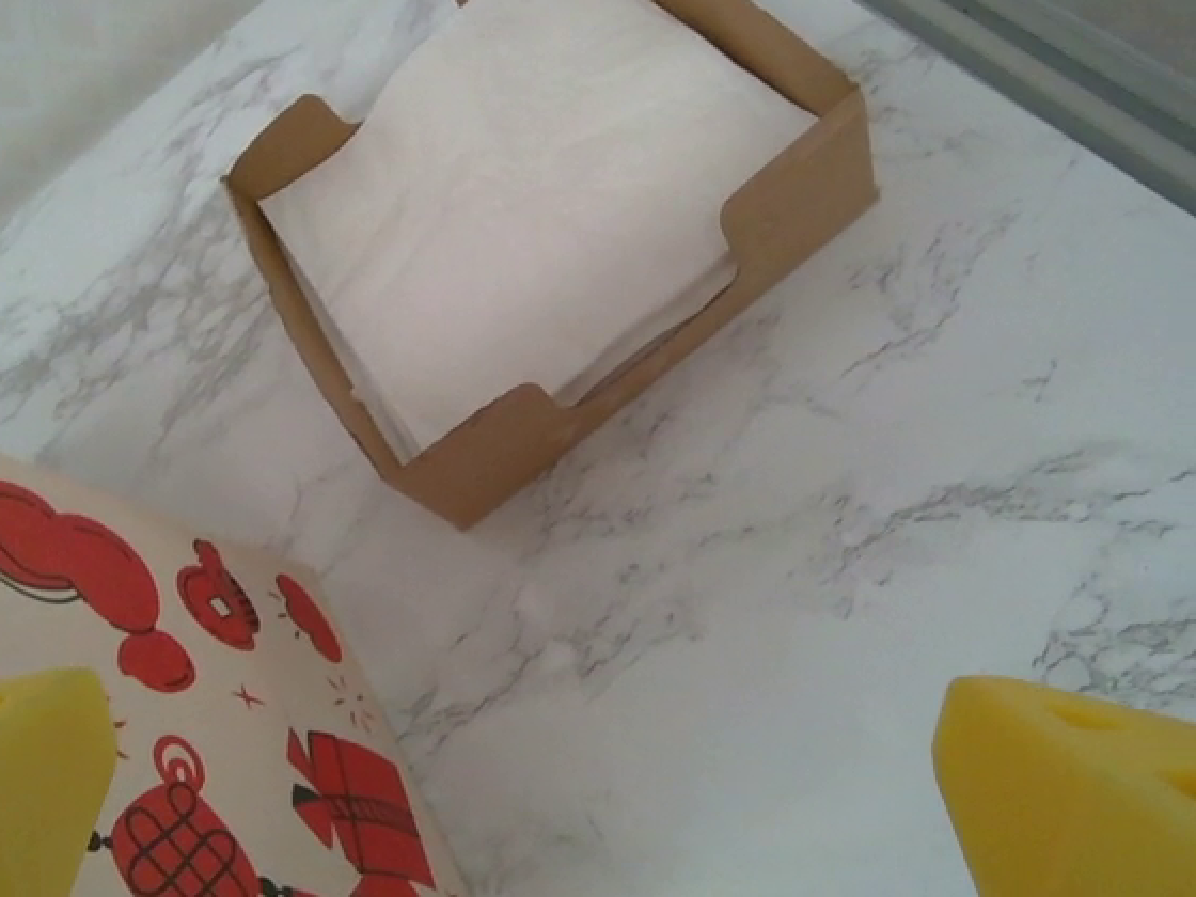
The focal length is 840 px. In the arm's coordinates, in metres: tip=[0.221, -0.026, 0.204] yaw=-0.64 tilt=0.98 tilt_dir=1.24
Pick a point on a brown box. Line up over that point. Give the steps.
Brown box: at (814, 186)
Spot straight below the gripper: (790, 789)
Gap right in the image: about 0.039 m
Gap up in the image: about 0.185 m
Image right, in the arm's axes = (cos(yaw), sin(yaw)) = (cos(-0.64), sin(-0.64)) = (0.802, -0.597)
Image up, in the arm's axes = (-sin(yaw), cos(yaw)) = (0.597, 0.802)
Move = gap right * image right + gap up * image up = 0.039 * (0.802, -0.597) + 0.185 * (0.597, 0.802) = (0.142, 0.125) m
Target = tip + move = (0.221, -0.026) + (0.142, 0.125) = (0.363, 0.099) m
Length of the move = sqrt(0.142^2 + 0.125^2) = 0.189 m
Lined up already (within 0.02 m)? 0.189 >= 0.02, so no
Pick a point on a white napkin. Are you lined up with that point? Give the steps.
White napkin: at (511, 229)
Spot straight below the gripper: (790, 789)
Gap right in the image: about -0.077 m
Gap up in the image: about 0.208 m
Image right, in the arm's axes = (cos(yaw), sin(yaw)) = (cos(-0.64), sin(-0.64)) = (0.802, -0.597)
Image up, in the arm's axes = (-sin(yaw), cos(yaw)) = (0.597, 0.802)
Move = gap right * image right + gap up * image up = -0.077 * (0.802, -0.597) + 0.208 * (0.597, 0.802) = (0.062, 0.213) m
Target = tip + move = (0.221, -0.026) + (0.062, 0.213) = (0.283, 0.187) m
Length of the move = sqrt(0.062^2 + 0.213^2) = 0.222 m
Lined up (within 0.02 m)? 0.222 >= 0.02, so no
